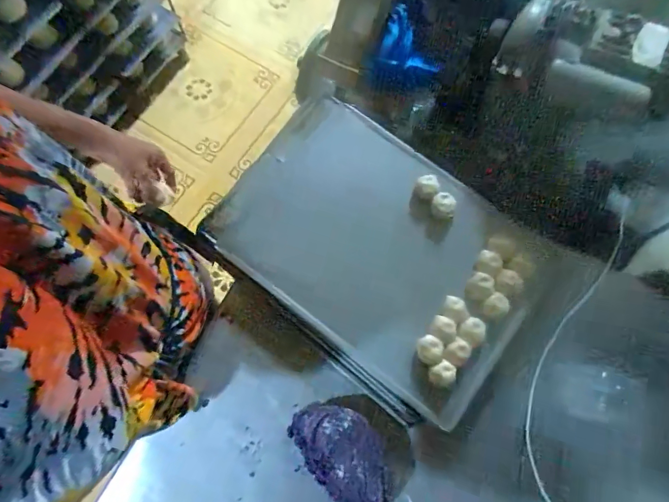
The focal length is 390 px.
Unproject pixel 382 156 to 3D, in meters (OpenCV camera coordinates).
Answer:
(0.080, -0.156, 0.651)

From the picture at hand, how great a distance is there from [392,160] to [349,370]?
0.34 m

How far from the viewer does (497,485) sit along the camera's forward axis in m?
0.56

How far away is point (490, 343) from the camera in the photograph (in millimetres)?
575

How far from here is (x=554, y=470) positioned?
0.56 m

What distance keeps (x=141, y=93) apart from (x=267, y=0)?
2.418ft

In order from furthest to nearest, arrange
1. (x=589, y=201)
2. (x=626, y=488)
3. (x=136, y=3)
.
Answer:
1. (x=136, y=3)
2. (x=589, y=201)
3. (x=626, y=488)

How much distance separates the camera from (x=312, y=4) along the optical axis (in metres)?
1.73

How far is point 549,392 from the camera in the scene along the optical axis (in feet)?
1.98

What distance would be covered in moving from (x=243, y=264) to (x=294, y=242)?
0.289ft

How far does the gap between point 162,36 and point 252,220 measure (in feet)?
4.12

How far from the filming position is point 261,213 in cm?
63.8

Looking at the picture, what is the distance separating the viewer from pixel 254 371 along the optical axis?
613mm

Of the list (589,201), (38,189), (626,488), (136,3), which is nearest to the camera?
(38,189)

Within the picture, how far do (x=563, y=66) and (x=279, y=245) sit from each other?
1.615 feet

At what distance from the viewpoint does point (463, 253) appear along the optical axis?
612 millimetres

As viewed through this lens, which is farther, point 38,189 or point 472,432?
point 472,432

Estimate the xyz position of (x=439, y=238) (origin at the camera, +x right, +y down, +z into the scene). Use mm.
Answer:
(165, -20, 620)

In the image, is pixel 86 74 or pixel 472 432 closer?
pixel 472 432

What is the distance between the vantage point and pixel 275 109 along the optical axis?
5.275ft

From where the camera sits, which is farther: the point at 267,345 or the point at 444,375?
the point at 267,345

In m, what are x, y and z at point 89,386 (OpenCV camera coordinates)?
(-0.184, 0.102, 0.295)

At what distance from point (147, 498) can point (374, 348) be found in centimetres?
37.9
